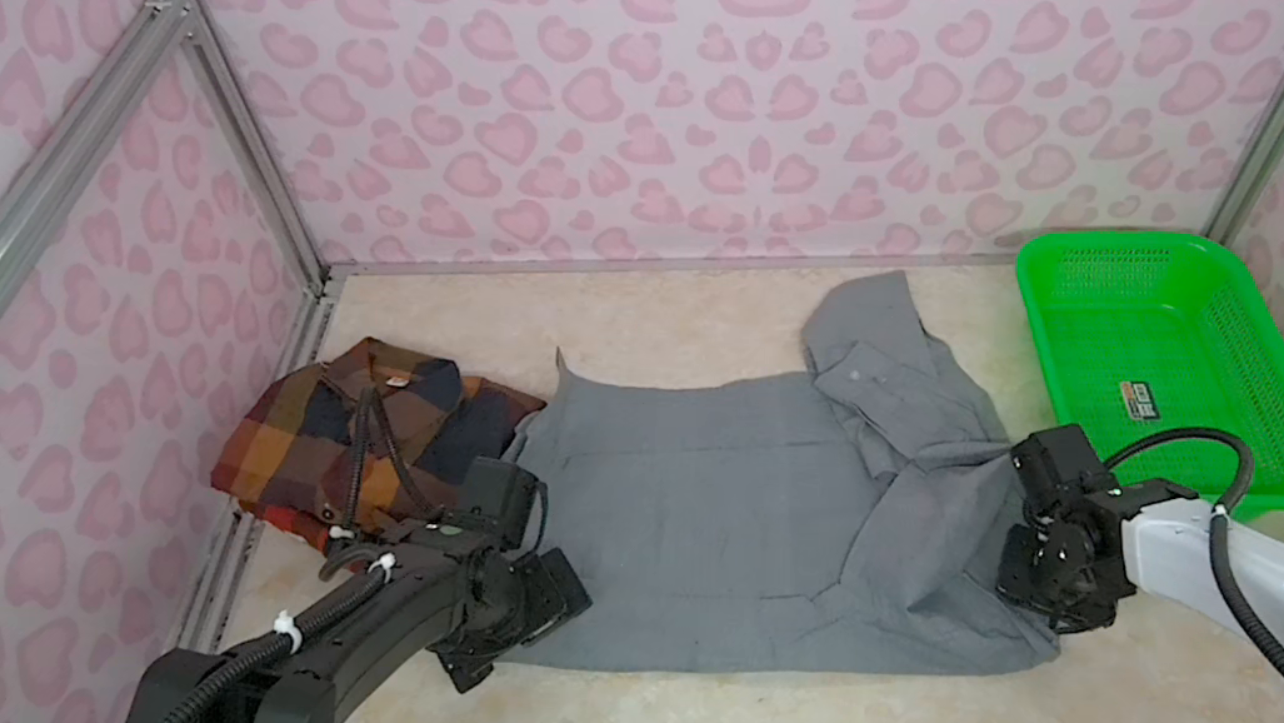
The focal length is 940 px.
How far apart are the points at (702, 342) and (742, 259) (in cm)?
16.1
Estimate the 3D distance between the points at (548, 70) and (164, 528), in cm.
63.1
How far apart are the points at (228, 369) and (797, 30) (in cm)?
75.3
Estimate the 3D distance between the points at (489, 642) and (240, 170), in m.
0.648
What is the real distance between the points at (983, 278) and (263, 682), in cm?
98.9
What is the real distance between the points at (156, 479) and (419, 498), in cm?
30.9
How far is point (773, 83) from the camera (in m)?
1.066
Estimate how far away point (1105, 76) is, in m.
1.059
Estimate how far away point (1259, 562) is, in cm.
55.4
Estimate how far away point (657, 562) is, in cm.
95.7
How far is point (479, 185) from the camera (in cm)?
116.6
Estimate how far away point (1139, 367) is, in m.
1.117
